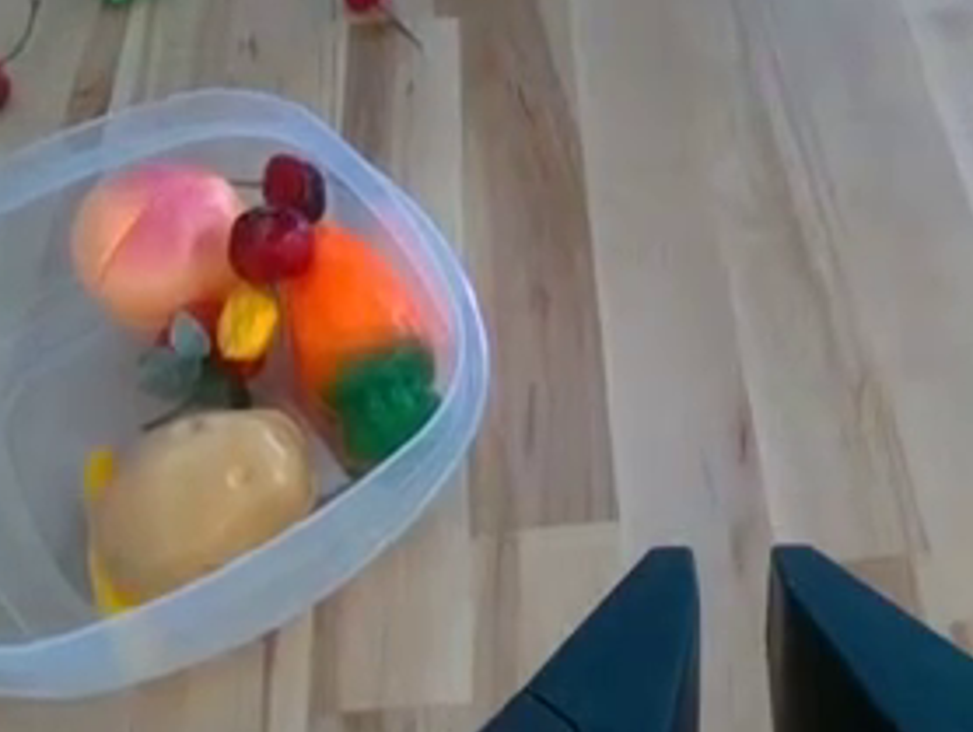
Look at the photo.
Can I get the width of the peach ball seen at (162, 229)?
44 mm
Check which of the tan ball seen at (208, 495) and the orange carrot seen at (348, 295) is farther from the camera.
The orange carrot
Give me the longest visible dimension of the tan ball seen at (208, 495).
58 mm
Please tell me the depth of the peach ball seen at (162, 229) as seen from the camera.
332 mm
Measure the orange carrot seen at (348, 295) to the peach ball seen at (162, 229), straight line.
59 mm
